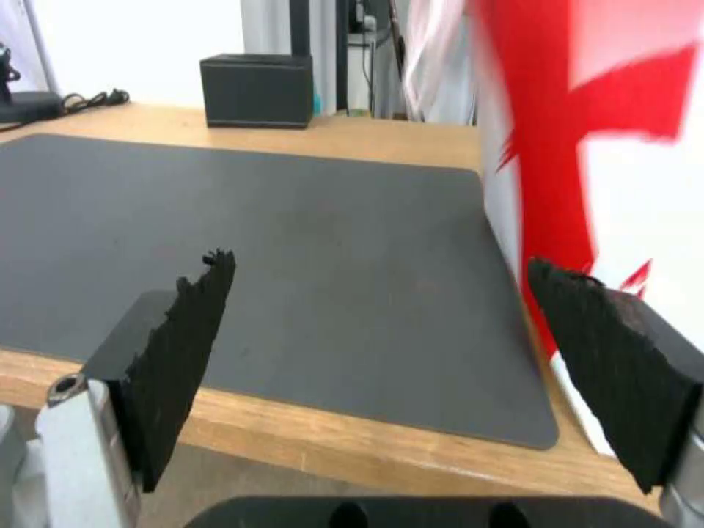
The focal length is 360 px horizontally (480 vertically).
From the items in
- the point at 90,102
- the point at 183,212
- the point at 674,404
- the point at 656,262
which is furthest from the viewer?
the point at 90,102

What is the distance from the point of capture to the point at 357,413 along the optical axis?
0.233 m

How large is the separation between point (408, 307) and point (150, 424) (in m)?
0.250

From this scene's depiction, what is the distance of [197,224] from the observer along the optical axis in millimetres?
407

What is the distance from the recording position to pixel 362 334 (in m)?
0.286

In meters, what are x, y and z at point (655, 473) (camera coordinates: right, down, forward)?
(0.068, 0.035, 0.079)

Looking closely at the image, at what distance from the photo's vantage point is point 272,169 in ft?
1.757

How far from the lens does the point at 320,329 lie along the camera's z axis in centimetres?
28.8

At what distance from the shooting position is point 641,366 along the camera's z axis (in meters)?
0.081

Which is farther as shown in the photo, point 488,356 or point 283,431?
point 488,356

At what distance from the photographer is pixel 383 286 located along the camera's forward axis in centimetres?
33.3

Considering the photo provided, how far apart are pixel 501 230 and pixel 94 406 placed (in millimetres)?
260

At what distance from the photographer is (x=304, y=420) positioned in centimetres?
23.0

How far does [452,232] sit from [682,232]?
247 mm

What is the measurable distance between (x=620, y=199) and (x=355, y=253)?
23.7 centimetres

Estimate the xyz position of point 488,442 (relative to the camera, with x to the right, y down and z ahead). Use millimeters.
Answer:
(84, 83, 220)

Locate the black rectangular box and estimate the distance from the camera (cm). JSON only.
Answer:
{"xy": [257, 89], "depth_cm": 68.8}

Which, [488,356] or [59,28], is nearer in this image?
[488,356]
